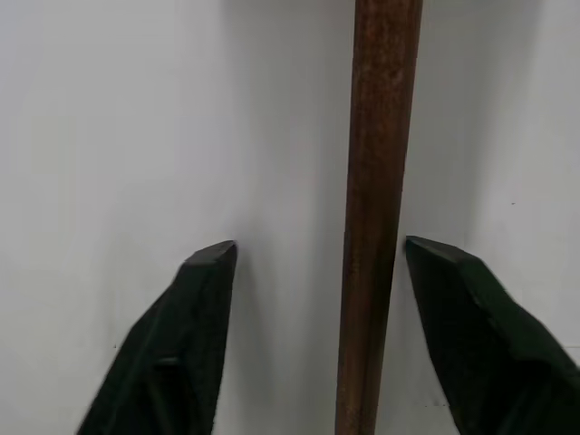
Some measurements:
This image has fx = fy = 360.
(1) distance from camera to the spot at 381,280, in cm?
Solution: Approximately 8.8cm.
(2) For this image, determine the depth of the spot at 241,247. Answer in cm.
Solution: It's roughly 10.7cm from the lens.
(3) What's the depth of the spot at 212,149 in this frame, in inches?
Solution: I'd say 3.9in.
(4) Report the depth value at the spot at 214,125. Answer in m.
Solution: 0.099m.
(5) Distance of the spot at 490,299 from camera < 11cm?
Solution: yes
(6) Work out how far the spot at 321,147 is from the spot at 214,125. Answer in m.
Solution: 0.030m
